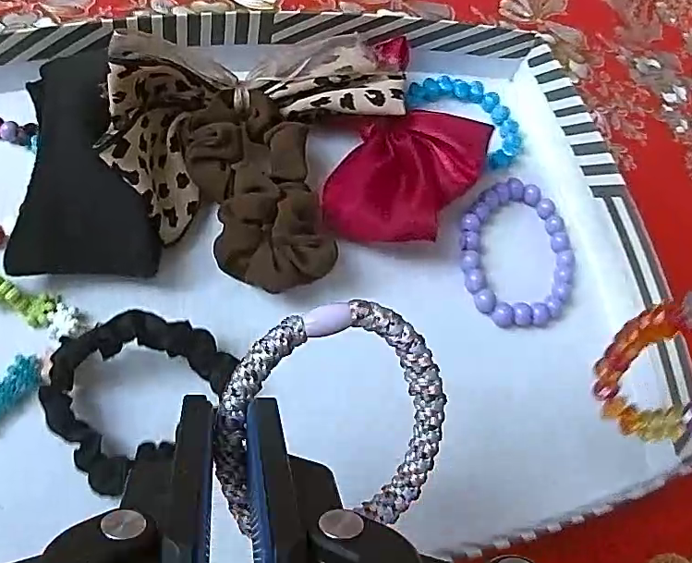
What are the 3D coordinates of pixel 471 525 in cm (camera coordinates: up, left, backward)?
(-8.9, -5.0, -19.6)

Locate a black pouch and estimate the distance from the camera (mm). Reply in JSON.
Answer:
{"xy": [76, 195], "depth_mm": 180}

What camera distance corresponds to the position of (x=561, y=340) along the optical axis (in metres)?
0.24

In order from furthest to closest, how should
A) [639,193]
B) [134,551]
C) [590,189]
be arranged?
[639,193] → [590,189] → [134,551]

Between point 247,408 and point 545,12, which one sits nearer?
point 247,408

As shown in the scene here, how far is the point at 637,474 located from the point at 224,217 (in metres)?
0.21

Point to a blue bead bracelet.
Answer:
[487, 116]

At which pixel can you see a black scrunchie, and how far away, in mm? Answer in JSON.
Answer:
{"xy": [85, 408], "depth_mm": 179}

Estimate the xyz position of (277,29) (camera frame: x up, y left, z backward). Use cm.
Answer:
(11.5, 2.7, -24.3)

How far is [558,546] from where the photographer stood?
20.0cm

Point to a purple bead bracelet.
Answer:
[515, 250]

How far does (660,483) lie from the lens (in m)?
0.18

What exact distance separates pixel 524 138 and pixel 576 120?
0.03 meters

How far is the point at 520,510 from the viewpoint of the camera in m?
0.20

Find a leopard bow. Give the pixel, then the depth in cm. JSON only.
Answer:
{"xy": [205, 112], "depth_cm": 20.8}

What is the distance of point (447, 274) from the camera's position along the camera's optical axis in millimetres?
237

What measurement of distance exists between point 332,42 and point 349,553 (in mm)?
213

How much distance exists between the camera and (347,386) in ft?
0.68

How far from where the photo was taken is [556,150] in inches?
10.97

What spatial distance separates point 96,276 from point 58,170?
43mm

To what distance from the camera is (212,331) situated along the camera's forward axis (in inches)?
7.97

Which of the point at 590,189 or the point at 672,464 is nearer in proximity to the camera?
the point at 672,464

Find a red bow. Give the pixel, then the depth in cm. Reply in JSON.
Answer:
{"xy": [404, 177], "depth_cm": 22.8}
